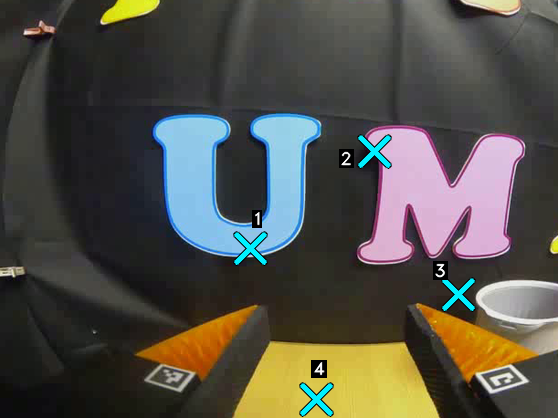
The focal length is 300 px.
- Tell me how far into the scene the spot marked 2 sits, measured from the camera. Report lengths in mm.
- 484 mm
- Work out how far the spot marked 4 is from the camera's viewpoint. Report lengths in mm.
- 454 mm
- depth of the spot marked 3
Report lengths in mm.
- 542 mm
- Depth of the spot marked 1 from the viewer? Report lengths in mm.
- 551 mm
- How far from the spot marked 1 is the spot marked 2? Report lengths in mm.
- 305 mm
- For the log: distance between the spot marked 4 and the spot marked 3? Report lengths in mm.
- 401 mm
